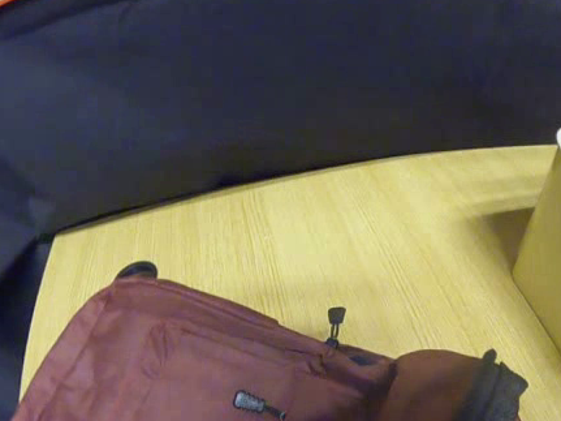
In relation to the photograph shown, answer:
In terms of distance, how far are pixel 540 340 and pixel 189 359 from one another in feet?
1.132

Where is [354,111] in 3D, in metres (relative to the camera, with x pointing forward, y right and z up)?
(0.490, 0.084, 0.139)

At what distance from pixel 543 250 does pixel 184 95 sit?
404 millimetres

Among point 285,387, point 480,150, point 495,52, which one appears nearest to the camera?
point 285,387

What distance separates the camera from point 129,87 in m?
0.401

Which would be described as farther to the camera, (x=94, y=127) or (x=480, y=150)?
(x=480, y=150)

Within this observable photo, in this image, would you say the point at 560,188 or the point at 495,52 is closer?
the point at 560,188

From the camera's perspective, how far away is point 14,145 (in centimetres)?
40.5

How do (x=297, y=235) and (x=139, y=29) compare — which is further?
(x=297, y=235)

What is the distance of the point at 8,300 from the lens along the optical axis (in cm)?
48.6

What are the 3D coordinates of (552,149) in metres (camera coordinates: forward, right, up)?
(0.602, 0.447, 0.150)

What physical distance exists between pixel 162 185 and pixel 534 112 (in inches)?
20.83

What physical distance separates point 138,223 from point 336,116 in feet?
1.022

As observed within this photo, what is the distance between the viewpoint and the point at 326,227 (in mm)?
515

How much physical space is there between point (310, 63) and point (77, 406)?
437mm

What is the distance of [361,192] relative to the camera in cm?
55.8

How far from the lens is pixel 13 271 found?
0.505 m

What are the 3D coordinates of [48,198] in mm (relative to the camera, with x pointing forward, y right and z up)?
(486, -299, 37)

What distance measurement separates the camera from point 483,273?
0.427 metres

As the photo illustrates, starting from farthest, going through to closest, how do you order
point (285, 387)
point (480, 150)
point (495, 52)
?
point (480, 150)
point (495, 52)
point (285, 387)

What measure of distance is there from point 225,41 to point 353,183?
0.288 meters

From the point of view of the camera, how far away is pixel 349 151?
0.555 metres

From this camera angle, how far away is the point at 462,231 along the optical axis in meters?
0.481
